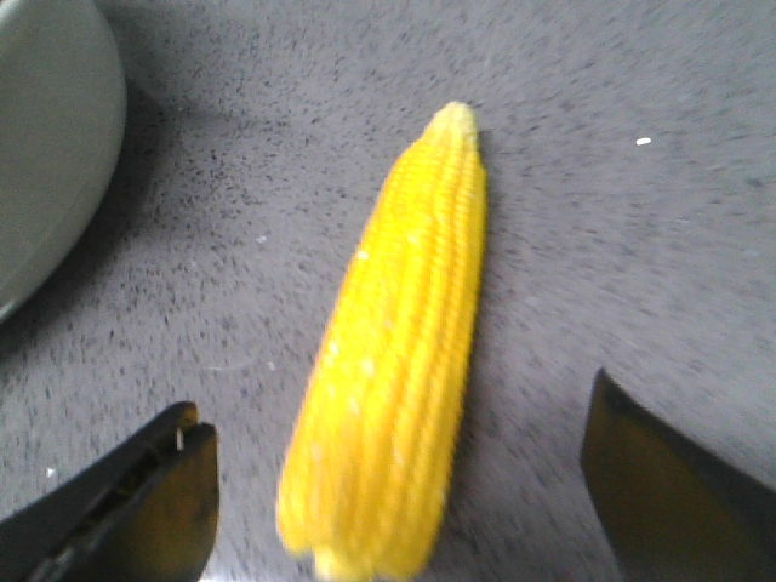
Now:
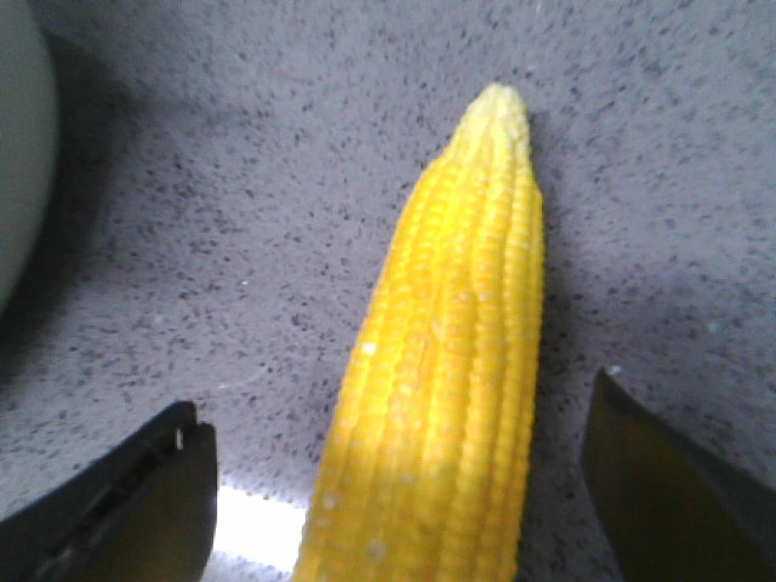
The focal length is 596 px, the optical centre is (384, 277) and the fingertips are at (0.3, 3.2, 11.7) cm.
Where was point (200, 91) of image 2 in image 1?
[233, 106]
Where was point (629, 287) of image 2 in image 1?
[547, 246]
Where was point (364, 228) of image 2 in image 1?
[356, 203]
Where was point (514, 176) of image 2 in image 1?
[466, 152]
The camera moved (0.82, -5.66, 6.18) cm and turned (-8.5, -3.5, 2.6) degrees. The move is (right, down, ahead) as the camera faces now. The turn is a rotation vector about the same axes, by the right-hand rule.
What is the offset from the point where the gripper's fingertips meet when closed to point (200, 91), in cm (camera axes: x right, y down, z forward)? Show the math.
In image 1: (233, 106)
Lens distortion: small
Corrected for the turn = (233, 106) rotated by (8.5, 3.5, -2.6) degrees = (254, 15)
Shift in y = 15 - 91 = -76 px
Pixels from centre = 15 - 277 = -262 px
Depth = (focal length * move down - pixels from centre * move ahead) / shift = (596 * (-5.66) - (-262) * 6.18) / (-76) = (-3373.36 - (-1619.16)) / (-76) = -1754.2 / (-76) = 23.1 cm
Right of the camera = (x - centre x) * depth / focal length = (200 - 384) * 23.1 / 596 = -7.1 cm
Down from the camera = (y - centre y) * depth / focal length = (91 - 277) * 23.1 / 596 = -7.2 cm
Offset = (right, down, depth) - fingertips = (-7.1, -7.2, 23.1) - (0.3, 3.2, 11.7) = (-7.4, -10.4, 11.4) cm
Would closing now pinch that exact spot? no
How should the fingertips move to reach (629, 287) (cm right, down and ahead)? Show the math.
In image 1: (547, 246)
Lens distortion: small
Corrected for the turn = (547, 246) rotated by (8.5, 3.5, -2.6) degrees = (587, 146)
Shift in y = 146 - 287 = -141 px
Pixels from centre = 146 - 277 = -131 px
Depth = (focal length * move down - pixels from centre * move ahead) / shift = (596 * (-5.66) - (-131) * 6.18) / (-141) = (-3373.36 - (-809.58)) / (-141) = -2563.78 / (-141) = 18.2 cm
Right of the camera = (x - centre x) * depth / focal length = (629 - 384) * 18.2 / 596 = 7.5 cm
Down from the camera = (y - centre y) * depth / focal length = (287 - 277) * 18.2 / 596 = 0.3 cm
Offset = (right, down, depth) - fingertips = (7.5, 0.3, 18.2) - (0.3, 3.2, 11.7) = (7.2, -2.9, 6.5) cm
Would closing now pinch that exact spot? no
